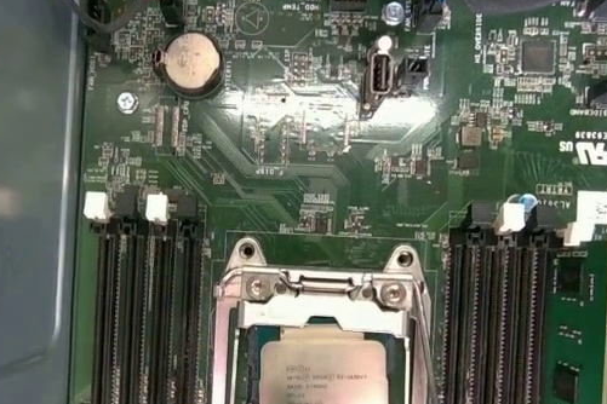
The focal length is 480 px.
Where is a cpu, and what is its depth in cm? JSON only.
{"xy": [324, 390], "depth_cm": 16.2}
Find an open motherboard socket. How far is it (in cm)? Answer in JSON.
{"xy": [232, 367], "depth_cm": 17.0}
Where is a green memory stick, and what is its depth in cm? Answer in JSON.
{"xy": [571, 377], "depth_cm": 14.8}
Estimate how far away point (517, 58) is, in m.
0.170
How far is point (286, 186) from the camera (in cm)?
17.3
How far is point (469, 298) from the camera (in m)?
0.166
